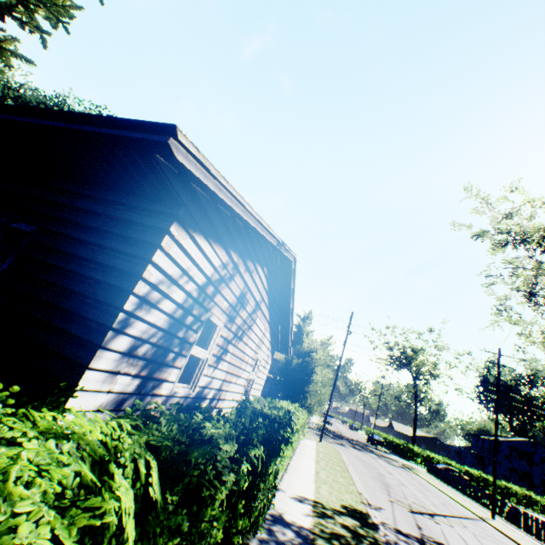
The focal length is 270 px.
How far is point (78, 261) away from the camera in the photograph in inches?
146

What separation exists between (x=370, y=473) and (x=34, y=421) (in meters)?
21.5

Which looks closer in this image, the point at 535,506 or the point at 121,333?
the point at 121,333

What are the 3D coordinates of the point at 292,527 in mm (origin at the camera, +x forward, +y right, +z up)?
(6215, 456, -5817)

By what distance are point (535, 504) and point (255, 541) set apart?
2322 inches

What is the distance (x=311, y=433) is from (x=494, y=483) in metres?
14.9

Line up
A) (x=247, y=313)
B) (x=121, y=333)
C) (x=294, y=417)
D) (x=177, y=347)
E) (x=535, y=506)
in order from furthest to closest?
(x=535, y=506)
(x=294, y=417)
(x=247, y=313)
(x=177, y=347)
(x=121, y=333)

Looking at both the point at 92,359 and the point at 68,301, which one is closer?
the point at 92,359

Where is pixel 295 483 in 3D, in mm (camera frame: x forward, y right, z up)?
(9508, 817, -7354)

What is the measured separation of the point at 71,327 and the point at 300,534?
658 centimetres

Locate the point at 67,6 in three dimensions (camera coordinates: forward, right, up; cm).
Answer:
(688, -517, 671)

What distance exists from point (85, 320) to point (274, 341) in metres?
9.45

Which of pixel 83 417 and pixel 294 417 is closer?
pixel 83 417

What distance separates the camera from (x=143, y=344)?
3.81m

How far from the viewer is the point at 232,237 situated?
5555 mm

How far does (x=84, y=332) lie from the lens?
3.23 metres

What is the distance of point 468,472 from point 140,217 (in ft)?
194

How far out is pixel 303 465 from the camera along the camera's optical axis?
41.2ft

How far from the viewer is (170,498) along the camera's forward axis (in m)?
2.40

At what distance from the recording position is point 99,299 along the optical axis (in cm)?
340

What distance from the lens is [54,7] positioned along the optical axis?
6219 mm

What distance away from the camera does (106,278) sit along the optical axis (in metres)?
3.52

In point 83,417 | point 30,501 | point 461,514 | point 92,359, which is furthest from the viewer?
point 461,514
